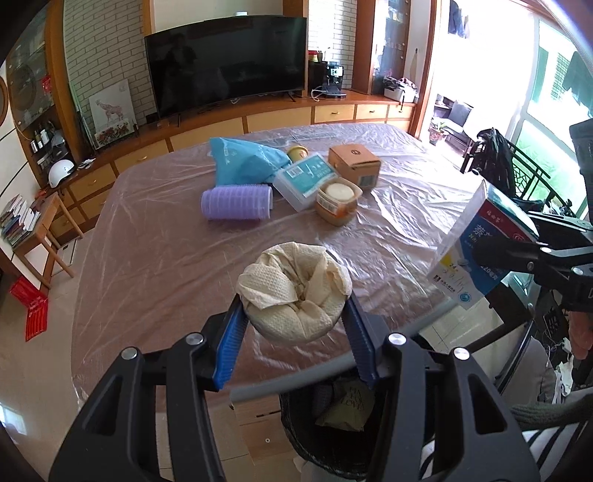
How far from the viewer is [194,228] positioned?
26.0 cm

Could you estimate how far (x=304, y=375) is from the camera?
0.144m

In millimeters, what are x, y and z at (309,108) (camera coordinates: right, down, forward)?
(123, -1083, 1619)

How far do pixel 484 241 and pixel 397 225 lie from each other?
6.69 inches

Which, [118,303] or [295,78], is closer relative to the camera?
[118,303]

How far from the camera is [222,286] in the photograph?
21.0 cm

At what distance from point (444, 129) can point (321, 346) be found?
3196 millimetres

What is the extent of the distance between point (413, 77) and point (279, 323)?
9.513ft

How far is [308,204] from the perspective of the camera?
26.7cm

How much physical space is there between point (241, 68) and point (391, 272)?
71.25 inches

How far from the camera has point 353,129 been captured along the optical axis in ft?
1.549

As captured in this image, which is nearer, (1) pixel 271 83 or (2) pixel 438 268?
(2) pixel 438 268

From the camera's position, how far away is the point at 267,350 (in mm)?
172

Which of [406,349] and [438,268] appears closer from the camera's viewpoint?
[406,349]

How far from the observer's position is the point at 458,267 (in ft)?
0.389

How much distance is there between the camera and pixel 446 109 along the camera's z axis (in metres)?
2.404

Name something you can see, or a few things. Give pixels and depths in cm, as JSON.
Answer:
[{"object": "small yellow cup", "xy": [297, 151], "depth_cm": 32.7}, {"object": "teal-labelled pack", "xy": [305, 180], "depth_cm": 27.1}, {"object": "purple roller", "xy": [237, 204], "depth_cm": 24.5}, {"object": "tablet box", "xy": [462, 267], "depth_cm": 11.6}, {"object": "blue bag", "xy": [244, 163], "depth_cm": 28.1}, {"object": "crumpled beige paper wad", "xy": [294, 291], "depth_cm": 10.7}]

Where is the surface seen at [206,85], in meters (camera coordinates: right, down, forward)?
(-0.654, -1.170, 1.309)
